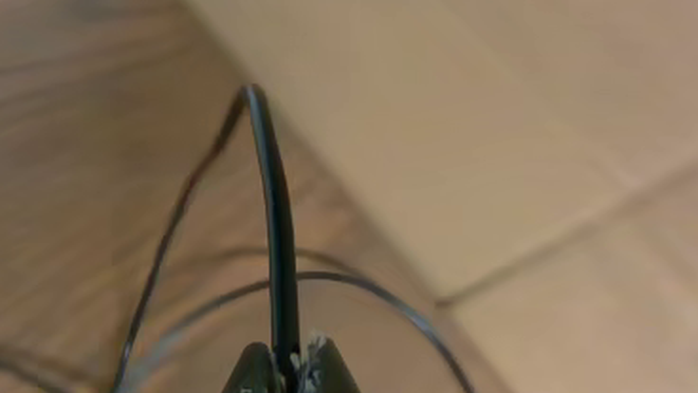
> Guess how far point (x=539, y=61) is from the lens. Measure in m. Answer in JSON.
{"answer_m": 0.287}
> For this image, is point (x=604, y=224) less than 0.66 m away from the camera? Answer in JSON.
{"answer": true}
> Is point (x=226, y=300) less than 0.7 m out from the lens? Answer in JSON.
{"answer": true}
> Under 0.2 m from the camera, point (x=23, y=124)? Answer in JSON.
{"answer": false}
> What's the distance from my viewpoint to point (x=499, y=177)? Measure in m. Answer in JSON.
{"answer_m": 0.338}
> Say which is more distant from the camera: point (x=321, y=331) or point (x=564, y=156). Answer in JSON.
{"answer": "point (x=321, y=331)"}
